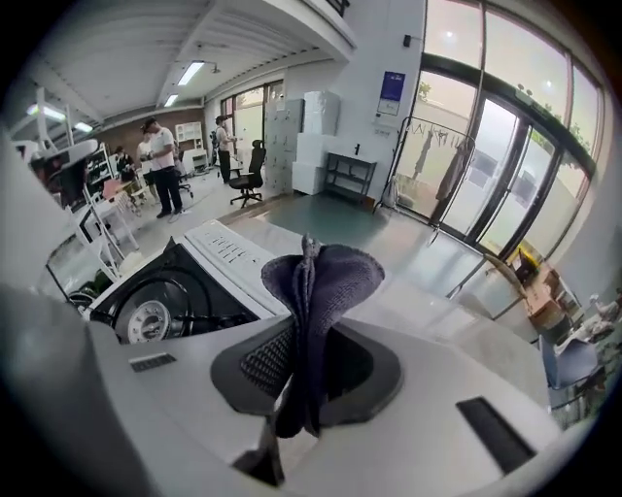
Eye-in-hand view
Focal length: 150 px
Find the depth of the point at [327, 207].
Looks like 6.9 ft.

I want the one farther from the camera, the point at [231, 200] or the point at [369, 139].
Farther: the point at [231, 200]

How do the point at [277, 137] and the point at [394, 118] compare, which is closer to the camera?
The point at [394, 118] is nearer.

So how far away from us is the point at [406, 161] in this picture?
Somewhere near 5.9 ft.

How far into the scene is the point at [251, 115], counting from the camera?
Close to 9.9 ft.

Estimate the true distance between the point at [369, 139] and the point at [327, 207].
Around 4.0 ft.

